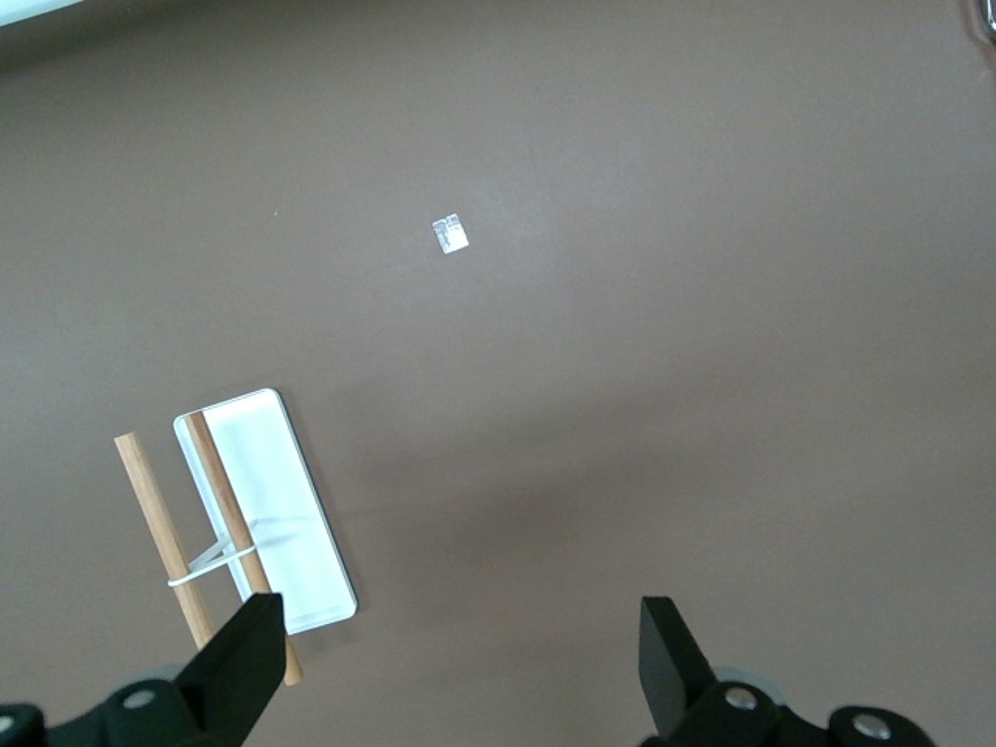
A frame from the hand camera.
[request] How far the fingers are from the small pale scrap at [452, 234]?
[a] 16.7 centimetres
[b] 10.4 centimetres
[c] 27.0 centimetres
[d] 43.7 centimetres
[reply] d
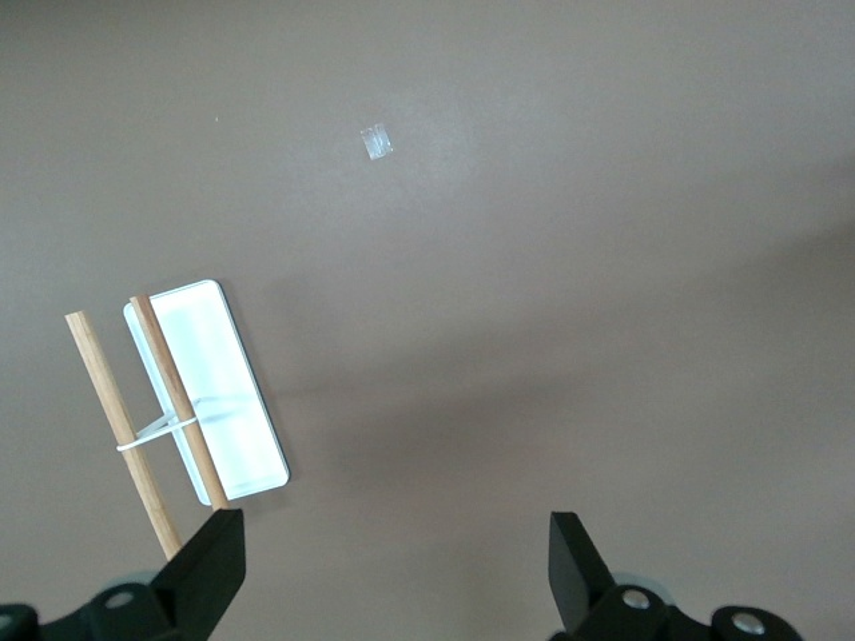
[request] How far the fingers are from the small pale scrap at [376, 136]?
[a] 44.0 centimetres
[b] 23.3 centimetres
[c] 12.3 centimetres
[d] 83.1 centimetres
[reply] a
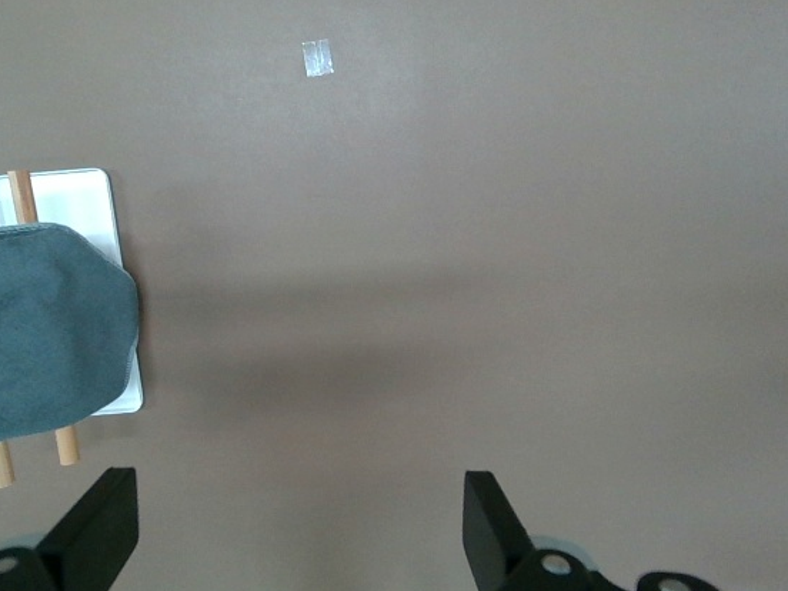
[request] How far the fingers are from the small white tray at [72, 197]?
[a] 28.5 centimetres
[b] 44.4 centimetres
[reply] b
